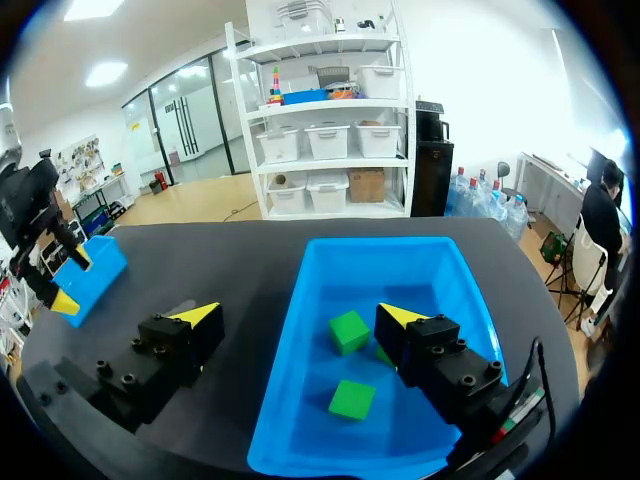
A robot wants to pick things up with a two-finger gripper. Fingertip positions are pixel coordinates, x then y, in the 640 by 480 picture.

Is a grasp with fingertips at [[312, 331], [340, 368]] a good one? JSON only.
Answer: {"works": false, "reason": "slips"}

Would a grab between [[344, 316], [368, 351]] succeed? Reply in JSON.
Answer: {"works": true}

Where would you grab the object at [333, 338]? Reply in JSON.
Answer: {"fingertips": [[347, 306], [349, 372]]}

